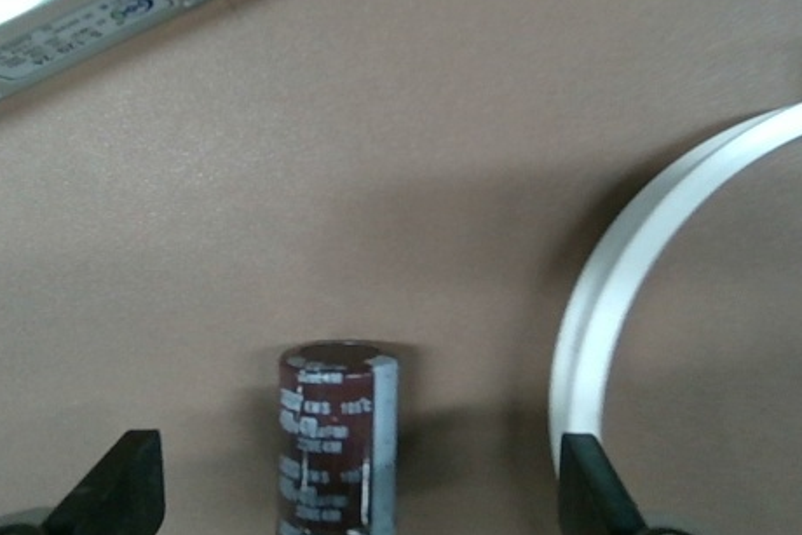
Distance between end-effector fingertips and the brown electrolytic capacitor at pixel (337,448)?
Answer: It measures 1.2 centimetres.
